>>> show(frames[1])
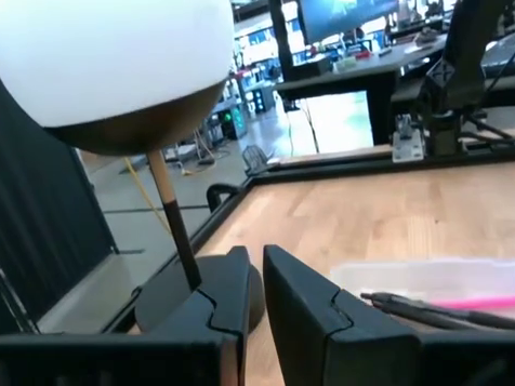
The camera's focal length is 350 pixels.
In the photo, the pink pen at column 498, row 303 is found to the right of the gripper.
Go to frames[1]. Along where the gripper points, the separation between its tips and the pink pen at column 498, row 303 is 16 centimetres.
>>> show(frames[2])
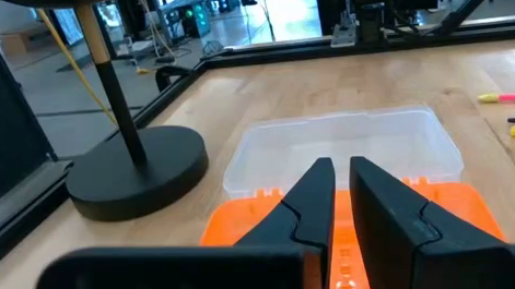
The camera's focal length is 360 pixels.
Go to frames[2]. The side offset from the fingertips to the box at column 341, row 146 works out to 3 centimetres to the right.
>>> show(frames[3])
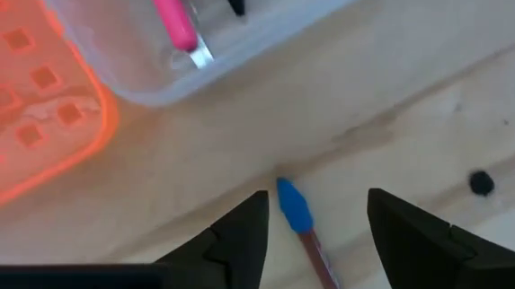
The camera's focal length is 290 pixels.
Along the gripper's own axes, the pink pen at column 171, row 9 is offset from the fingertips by 5 centimetres to the left, 7 centimetres up and 1 centimetre forward.
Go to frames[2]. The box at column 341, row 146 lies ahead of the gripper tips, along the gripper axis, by 27 centimetres.
